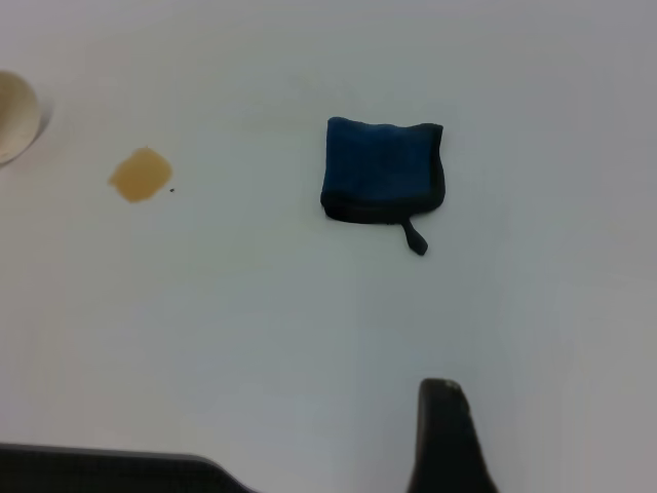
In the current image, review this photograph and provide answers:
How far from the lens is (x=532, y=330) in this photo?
49.4cm

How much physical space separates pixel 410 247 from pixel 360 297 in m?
0.067

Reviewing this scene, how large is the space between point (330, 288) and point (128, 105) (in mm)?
310

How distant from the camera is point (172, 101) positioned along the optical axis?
661 millimetres

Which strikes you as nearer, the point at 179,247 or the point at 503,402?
the point at 503,402

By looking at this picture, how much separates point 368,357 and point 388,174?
182 mm

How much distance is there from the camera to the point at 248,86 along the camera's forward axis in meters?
0.669

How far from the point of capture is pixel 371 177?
57.7 cm

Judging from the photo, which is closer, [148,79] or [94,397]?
[94,397]

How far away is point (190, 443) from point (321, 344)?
12.2 centimetres

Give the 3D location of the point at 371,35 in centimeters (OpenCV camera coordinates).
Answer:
(5.4, -24.5, 70.9)

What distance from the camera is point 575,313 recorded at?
50.1 centimetres

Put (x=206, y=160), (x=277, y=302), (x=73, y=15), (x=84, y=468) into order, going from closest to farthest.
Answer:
(x=84, y=468)
(x=277, y=302)
(x=206, y=160)
(x=73, y=15)

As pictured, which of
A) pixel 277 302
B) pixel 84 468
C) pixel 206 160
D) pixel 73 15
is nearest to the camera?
pixel 84 468

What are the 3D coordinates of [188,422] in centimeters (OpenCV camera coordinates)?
(-10.0, 12.7, 46.7)

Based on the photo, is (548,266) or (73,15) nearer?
(548,266)

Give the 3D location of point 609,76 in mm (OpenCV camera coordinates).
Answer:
(298, -182, 655)

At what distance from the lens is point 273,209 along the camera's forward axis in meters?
0.576

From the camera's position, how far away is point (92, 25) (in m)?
0.737

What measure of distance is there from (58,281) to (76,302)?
0.095 ft

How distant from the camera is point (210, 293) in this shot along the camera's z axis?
0.528 metres

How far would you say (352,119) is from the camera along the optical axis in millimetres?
636

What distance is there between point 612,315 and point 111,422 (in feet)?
1.299
